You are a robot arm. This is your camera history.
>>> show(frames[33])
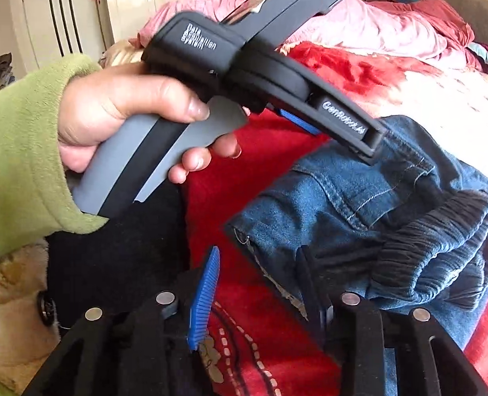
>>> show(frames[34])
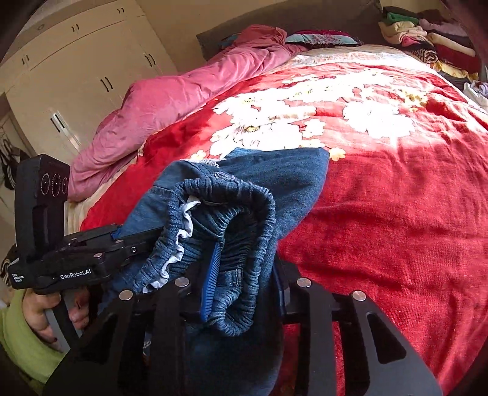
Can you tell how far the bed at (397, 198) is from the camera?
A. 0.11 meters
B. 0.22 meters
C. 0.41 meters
A.
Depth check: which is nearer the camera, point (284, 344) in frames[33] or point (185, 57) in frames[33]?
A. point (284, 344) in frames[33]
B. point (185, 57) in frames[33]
B.
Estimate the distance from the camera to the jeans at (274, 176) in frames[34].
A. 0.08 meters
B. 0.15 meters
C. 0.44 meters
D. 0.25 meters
B.
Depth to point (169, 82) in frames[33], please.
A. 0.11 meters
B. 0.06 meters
A.
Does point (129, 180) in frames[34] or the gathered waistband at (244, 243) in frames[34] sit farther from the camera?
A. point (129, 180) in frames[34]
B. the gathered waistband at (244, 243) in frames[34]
A.
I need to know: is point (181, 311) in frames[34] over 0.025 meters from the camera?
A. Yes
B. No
A.
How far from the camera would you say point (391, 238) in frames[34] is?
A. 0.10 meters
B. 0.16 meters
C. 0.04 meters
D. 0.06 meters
A.
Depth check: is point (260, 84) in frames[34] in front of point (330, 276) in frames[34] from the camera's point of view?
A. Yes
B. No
B.
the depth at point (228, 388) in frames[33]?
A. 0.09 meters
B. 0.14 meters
B.
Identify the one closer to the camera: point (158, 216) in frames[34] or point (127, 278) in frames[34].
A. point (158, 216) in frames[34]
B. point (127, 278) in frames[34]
B.
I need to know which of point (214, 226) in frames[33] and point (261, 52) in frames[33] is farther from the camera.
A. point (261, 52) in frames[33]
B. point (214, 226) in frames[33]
B.
